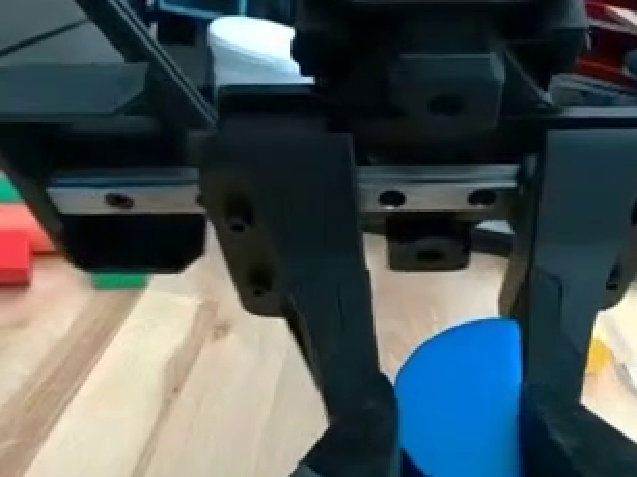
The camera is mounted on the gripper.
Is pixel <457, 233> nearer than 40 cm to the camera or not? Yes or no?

Yes

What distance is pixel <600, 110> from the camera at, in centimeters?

Its depth is about 14.0 cm.

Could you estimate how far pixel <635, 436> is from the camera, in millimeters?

That's 350 mm.

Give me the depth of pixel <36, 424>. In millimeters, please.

I'd estimate 316 mm.

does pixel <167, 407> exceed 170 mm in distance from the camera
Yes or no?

Yes

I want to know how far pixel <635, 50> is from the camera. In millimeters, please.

Somewhere near 3175 mm.

